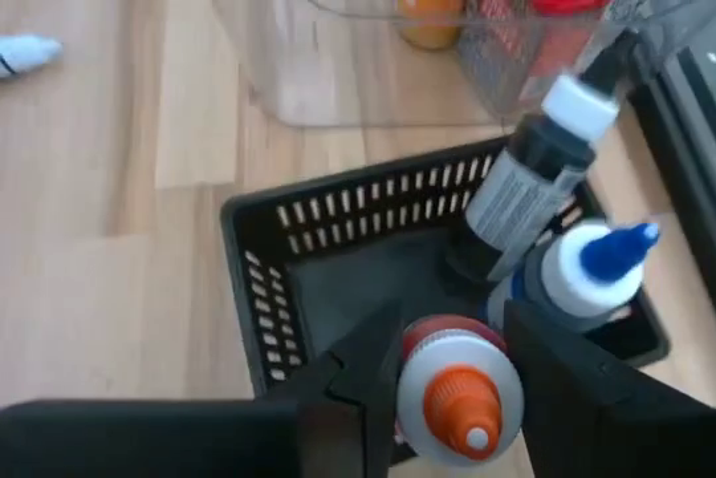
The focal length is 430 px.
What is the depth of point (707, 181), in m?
0.247
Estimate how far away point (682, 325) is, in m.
0.231
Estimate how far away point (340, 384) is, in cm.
6.3
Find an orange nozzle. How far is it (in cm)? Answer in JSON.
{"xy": [451, 393], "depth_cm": 8.2}
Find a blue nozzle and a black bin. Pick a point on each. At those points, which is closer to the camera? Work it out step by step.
Blue nozzle: at (599, 260), depth ≈ 12.3 cm
Black bin: at (298, 231), depth ≈ 20.0 cm
Depths: 12.3 < 20.0
Closer: blue nozzle
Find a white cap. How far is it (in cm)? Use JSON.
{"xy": [581, 109], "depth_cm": 16.0}
